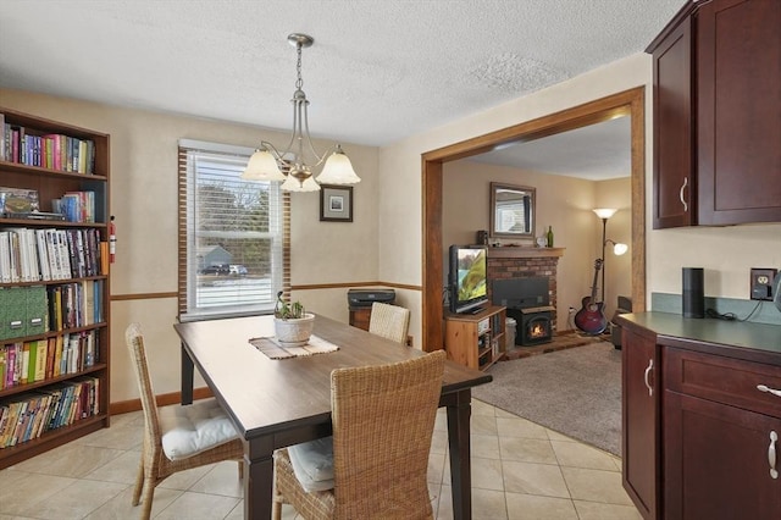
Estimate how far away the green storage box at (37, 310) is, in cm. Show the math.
Edges: (36, 285), (38, 334)
True span ~ 30.9 cm
Span in pixels = sqrt((38 - 36)**2 + (334 - 285)**2) = 49 px
Focal length ~ 420 px
Distance from the camera = focal length * true span / span in pixels = 420 * 30.9 / 49 = 264.9 cm
